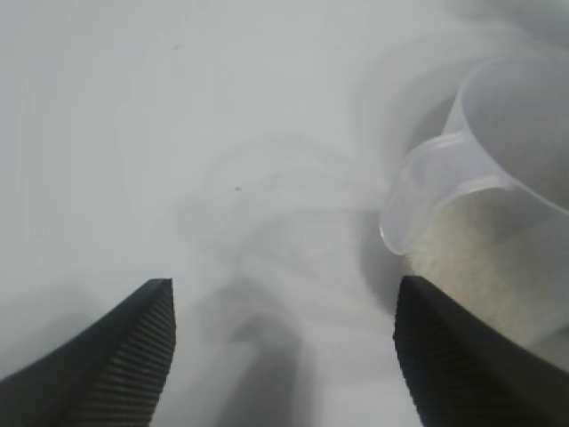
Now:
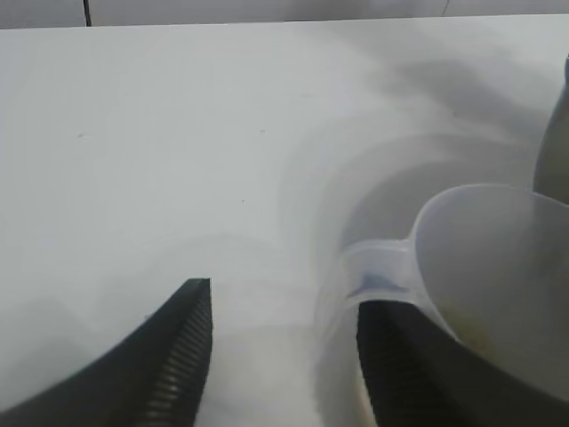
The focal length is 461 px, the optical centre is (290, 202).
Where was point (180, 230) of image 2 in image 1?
[251, 142]
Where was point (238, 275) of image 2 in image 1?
[301, 179]
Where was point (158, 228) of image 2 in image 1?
[232, 139]
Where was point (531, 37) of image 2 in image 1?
out of view
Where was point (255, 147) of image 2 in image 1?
[318, 75]
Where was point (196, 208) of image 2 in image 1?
[265, 125]
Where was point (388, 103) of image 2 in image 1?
[449, 38]
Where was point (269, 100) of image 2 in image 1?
[332, 35]
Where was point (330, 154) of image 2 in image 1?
[388, 83]
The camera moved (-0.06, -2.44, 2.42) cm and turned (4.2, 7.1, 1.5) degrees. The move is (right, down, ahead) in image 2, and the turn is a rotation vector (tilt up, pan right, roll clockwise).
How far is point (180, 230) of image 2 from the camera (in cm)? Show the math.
In image 1: (251, 142)
Lens distortion: small
With the camera's turn undone = (251, 142) rotated by (-4.2, -7.1, -1.5) degrees = (192, 177)
Parallax in y = 177 - 230 = -53 px
Pixels from centre = 177 - 202 = -25 px
Depth = (focal length * move down - pixels from centre * move ahead) / parallax = (461 * (-2.44) - (-25) * 2.42) / (-53) = (-1124.84 - (-60.5)) / (-53) = -1064.34 / (-53) = 20.1 cm
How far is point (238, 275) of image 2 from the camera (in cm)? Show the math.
In image 1: (301, 179)
Lens distortion: small
With the camera's turn undone = (301, 179) rotated by (-4.2, -7.1, -1.5) degrees = (244, 213)
Parallax in y = 213 - 275 = -62 px
Pixels from centre = 213 - 202 = 11 px
Depth = (focal length * move down - pixels from centre * move ahead) / parallax = (461 * (-2.44) - 11 * 2.42) / (-62) = (-1124.84 - 26.62) / (-62) = -1151.46 / (-62) = 18.6 cm
